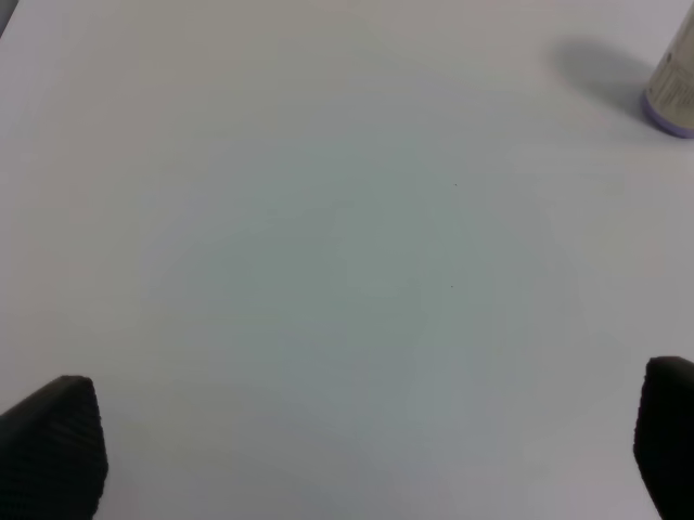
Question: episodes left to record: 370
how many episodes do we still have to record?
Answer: There are 370 episodes left to record.

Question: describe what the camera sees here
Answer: A mostly bare pale tabletop with a beige, purple-rimmed cylindrical object partly in view and two black gripper fingertips at the edges.

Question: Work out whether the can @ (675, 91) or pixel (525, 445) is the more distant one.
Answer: Probably the can @ (675, 91).

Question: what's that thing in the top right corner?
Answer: beige cylindrical object with a purple rim

